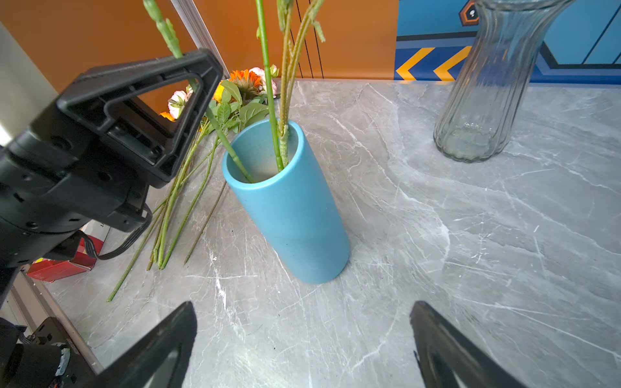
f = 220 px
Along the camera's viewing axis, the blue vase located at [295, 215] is 18.2 cm out.
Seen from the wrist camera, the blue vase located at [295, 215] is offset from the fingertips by 0.4 cm left.
